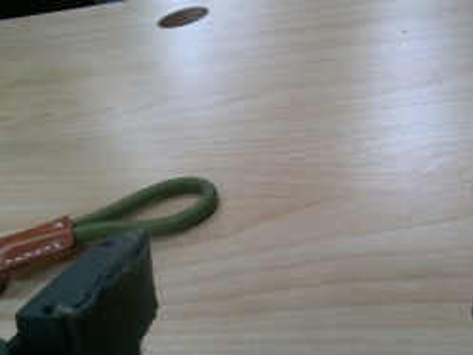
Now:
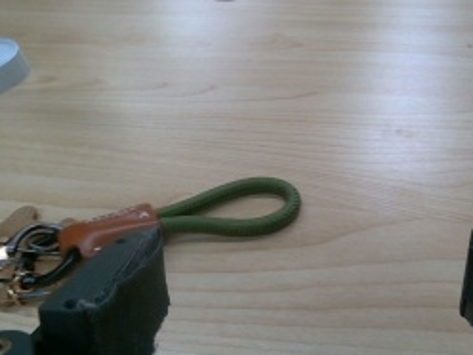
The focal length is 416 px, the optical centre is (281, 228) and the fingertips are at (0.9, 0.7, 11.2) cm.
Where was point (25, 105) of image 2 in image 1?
out of view
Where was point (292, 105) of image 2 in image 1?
[225, 110]
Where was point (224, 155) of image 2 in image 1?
[152, 164]
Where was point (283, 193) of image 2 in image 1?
[200, 189]
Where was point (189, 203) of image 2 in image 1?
[107, 210]
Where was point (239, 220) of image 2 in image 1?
[152, 220]
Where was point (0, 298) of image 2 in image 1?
out of view
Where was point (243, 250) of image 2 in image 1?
[157, 249]
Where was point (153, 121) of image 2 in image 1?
[92, 142]
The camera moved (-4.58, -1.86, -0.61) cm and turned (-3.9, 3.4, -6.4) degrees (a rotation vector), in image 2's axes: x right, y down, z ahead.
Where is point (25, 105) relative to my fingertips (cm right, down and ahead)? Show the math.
Same point in image 1: out of view, so can't triangulate
Depth ≈ 26.6 cm
Right of the camera = (x - centre x) × depth / focal length = (25 - 281) × 26.6 / 416 = -16.4 cm
Down from the camera = (y - centre y) × depth / focal length = (105 - 228) × 26.6 / 416 = -7.9 cm
From the fingertips = (right, down, depth) - fingertips = (-16.4, -7.9, 26.6) - (0.9, 0.7, 11.2) = (-17.3, -8.6, 15.4) cm
Would the fingertips close on that exact spot? no
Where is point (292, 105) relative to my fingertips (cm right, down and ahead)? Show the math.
Same point in image 1: (225, 110)
Lens distortion: small
With the camera's turn undone = (225, 110) rotated by (3.9, -3.4, 6.4) degrees = (214, 70)
Shift in x = 214 - 292 = -78 px
Pixels from centre = 214 - 281 = -67 px
Depth = (focal length × move right - pixels from centre × move ahead) / shift = (416 × (-4.58) - (-67) × (-0.61)) / (-78) = (-1905.28 - 40.87) / (-78) = -1946.15 / (-78) = 25.0 cm
Right of the camera = (x - centre x) × depth / focal length = (292 - 281) × 25.0 / 416 = 0.7 cm
Down from the camera = (y - centre y) × depth / focal length = (105 - 228) × 25.0 / 416 = -7.4 cm
From the fingertips = (right, down, depth) - fingertips = (0.7, -7.4, 25.0) - (0.9, 0.7, 11.2) = (-0.2, -8.1, 13.8) cm
Would the fingertips close on that exact spot? no
